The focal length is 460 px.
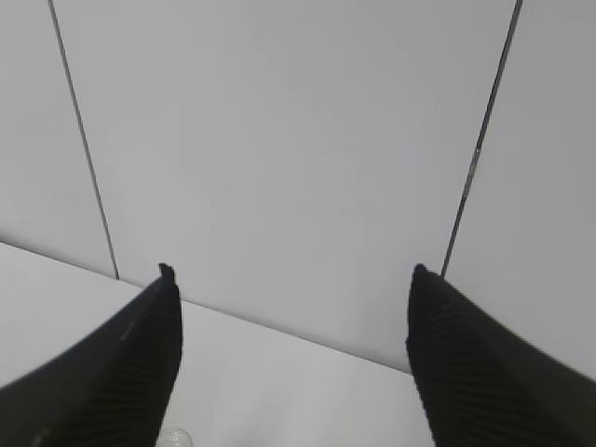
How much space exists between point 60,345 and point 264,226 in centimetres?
28.4

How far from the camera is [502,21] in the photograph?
11.88 inches

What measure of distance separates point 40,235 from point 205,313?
272 millimetres

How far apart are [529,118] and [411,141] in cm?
8.5

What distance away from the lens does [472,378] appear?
85 mm

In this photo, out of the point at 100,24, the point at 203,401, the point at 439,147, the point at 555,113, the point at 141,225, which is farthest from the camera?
the point at 141,225

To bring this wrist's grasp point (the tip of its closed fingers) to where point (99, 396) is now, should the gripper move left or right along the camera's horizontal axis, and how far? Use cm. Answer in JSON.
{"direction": "left", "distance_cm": 3.0}

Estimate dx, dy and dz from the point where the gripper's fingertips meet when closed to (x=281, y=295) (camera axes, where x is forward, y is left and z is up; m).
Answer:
(0.407, 0.020, -0.078)

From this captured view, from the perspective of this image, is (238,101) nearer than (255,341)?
Yes

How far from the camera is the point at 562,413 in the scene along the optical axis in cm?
6.3

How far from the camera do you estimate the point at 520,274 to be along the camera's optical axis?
1.311 ft

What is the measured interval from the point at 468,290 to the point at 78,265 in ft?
1.72

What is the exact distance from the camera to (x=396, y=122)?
1.201ft

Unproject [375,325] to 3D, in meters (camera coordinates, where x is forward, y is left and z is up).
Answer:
(0.496, -0.082, -0.129)

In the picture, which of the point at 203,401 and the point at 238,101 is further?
the point at 203,401

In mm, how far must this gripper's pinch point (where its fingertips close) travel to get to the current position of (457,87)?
268

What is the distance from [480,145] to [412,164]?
5.5 centimetres

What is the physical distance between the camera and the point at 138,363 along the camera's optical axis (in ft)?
0.29

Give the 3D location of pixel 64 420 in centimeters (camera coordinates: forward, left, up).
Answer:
(6.2, 3.2, -2.9)

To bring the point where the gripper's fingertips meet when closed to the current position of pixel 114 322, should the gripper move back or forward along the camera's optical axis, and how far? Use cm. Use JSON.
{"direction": "back", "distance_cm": 2.9}

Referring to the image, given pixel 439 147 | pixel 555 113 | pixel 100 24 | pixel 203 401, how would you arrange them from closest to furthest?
pixel 555 113 → pixel 439 147 → pixel 100 24 → pixel 203 401

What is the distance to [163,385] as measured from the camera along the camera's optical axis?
10.5 centimetres

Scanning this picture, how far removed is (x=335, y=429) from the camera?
0.46 meters

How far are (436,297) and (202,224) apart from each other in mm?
435

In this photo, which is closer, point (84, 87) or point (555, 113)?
point (555, 113)

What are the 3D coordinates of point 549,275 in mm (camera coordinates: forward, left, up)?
(390, -211, -58)

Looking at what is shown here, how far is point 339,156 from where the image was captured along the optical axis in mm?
402
